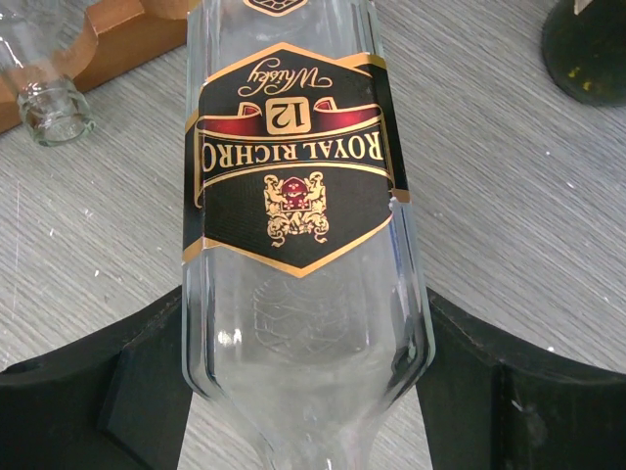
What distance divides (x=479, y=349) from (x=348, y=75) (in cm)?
8.3

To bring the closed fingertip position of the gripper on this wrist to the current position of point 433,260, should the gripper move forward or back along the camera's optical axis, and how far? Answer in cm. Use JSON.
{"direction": "forward", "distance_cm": 8.1}

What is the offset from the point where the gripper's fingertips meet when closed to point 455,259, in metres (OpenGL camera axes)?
(0.081, 0.006, -0.082)

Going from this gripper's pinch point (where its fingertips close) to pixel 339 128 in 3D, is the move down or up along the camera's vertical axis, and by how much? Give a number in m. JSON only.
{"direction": "up", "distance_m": 0.049}

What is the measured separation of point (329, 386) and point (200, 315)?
0.120 feet

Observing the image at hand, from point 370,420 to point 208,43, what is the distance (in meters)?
0.12

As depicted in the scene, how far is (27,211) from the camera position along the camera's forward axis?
0.23 metres

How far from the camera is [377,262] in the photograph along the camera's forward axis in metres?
0.11

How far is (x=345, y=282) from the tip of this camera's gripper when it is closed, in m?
0.04

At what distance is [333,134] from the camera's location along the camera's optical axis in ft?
0.38

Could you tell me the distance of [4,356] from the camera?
8.88 inches

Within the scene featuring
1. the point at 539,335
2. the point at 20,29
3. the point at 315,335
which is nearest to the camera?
the point at 315,335

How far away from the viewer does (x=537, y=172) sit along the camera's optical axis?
235 mm

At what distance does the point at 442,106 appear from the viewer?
24.0 centimetres

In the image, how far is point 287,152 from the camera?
0.377 feet

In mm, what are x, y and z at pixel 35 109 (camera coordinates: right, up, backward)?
(-130, 59, -196)

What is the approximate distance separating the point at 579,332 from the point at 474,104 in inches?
5.42

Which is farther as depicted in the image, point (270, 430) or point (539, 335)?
point (539, 335)

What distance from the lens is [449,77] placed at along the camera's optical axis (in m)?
0.24

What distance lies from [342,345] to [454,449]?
0.04 metres

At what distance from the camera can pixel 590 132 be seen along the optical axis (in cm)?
23.8

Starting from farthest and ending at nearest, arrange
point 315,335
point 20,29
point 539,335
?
point 539,335 > point 20,29 > point 315,335

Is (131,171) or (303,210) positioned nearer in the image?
(303,210)

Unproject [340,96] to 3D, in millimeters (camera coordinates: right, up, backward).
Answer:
(8, 40, -121)

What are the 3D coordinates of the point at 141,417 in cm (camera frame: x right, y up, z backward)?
(-3.8, -4.0, -9.2)

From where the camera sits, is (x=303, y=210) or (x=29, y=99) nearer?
(x=303, y=210)

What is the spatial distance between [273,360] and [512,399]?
53mm
